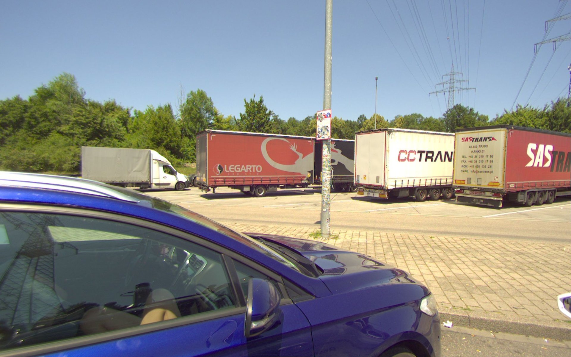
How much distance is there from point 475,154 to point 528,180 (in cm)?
345

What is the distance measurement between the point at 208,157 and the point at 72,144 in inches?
781

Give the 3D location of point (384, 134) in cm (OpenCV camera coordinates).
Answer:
(523, -237, 1578)

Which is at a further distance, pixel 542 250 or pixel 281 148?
pixel 281 148

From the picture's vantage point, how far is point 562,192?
19.7 m

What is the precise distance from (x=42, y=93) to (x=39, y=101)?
1.86 m

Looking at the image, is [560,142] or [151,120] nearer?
[560,142]

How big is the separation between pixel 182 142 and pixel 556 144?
3635 cm

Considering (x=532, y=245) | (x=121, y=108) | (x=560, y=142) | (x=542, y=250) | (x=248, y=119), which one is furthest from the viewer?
(x=121, y=108)

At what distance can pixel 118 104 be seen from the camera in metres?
49.0

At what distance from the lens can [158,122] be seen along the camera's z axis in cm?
3690

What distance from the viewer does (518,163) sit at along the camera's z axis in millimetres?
15024

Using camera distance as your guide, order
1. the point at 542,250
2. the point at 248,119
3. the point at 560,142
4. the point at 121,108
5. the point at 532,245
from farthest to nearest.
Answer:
1. the point at 121,108
2. the point at 248,119
3. the point at 560,142
4. the point at 532,245
5. the point at 542,250

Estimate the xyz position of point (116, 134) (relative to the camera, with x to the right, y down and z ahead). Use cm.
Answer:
(-2257, -576, 3849)

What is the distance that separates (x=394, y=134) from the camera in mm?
16017

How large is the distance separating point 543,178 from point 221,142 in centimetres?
1870

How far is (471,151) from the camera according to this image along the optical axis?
607 inches

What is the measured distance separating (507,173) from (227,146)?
15.1 m

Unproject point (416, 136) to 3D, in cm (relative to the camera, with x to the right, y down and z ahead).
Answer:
(747, -245, 1701)

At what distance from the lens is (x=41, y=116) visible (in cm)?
4218

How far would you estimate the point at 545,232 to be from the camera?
26.6ft

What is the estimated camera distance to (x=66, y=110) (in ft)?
137
